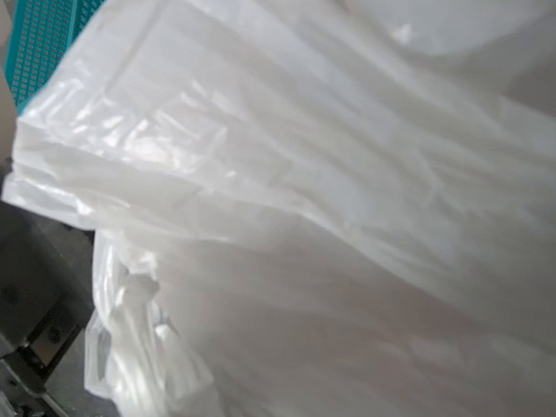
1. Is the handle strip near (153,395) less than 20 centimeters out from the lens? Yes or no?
Yes
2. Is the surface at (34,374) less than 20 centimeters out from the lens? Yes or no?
Yes
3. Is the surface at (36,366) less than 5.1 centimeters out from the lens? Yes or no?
No
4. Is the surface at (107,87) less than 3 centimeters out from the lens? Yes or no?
No
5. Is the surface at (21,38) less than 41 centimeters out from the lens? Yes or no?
No
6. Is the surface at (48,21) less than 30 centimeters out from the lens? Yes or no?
No
